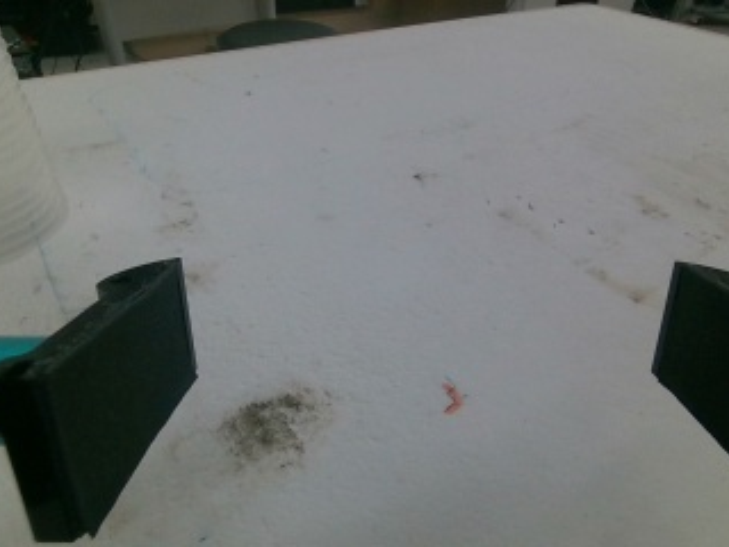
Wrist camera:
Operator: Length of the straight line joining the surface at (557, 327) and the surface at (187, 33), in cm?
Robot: About 185.9 cm.
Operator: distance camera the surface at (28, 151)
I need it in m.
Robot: Approximately 0.190 m.
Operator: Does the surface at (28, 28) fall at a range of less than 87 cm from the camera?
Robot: No.
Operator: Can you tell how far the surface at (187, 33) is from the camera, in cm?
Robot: About 168.8 cm.
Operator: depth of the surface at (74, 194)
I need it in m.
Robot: Maybe 0.230 m.
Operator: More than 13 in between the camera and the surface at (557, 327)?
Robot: No.
